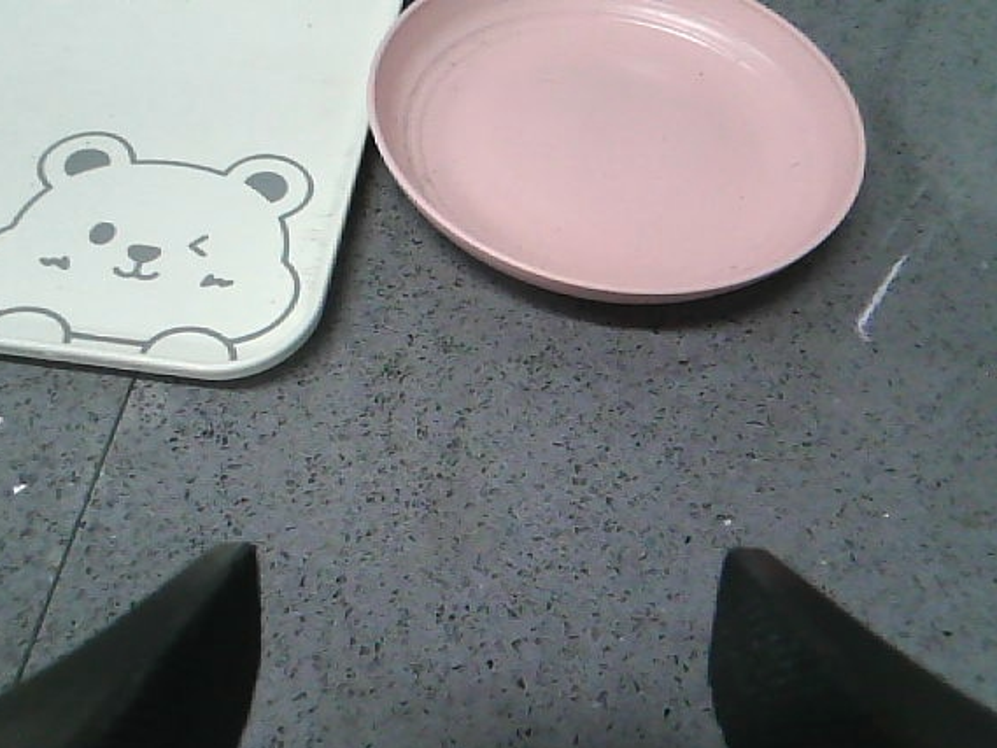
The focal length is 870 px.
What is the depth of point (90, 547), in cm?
26.3
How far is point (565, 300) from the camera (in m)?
0.33
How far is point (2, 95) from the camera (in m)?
0.36
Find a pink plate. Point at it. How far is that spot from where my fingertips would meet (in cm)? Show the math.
Where the fingertips would meet: at (495, 610), depth ≈ 12.0 cm
Pink plate: at (617, 149), depth ≈ 36.7 cm
Forward = object depth − fingertip depth = 36.7 − 12.0 = 24.7 cm
Right of the fingertips ≈ 5.1 cm
Down from the fingertips ≈ -13.3 cm
Total distance = √(forward² + right² + down²) = √(24.7² + 5.1² + (-13.3)²) = 28.5 cm
